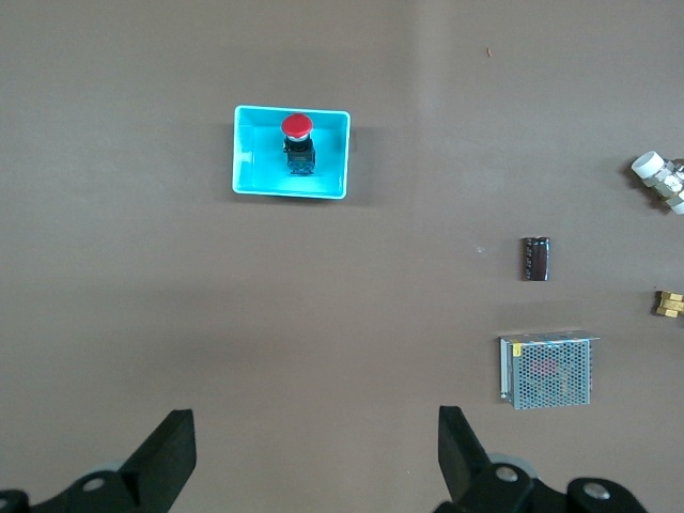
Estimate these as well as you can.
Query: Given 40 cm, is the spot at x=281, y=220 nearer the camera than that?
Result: No.
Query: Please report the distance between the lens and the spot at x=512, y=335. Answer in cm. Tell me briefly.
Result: About 61.5 cm.
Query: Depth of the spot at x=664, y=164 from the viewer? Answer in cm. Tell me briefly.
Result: Roughly 56.4 cm from the viewpoint.
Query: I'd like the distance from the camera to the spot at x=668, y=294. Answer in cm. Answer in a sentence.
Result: It's about 59.6 cm away.
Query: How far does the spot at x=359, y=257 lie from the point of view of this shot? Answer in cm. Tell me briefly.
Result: Approximately 60.2 cm.
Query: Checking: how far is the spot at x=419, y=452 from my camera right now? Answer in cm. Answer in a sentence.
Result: I'd estimate 63.6 cm.
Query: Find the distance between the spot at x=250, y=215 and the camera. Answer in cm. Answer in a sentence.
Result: Its depth is about 59.4 cm.
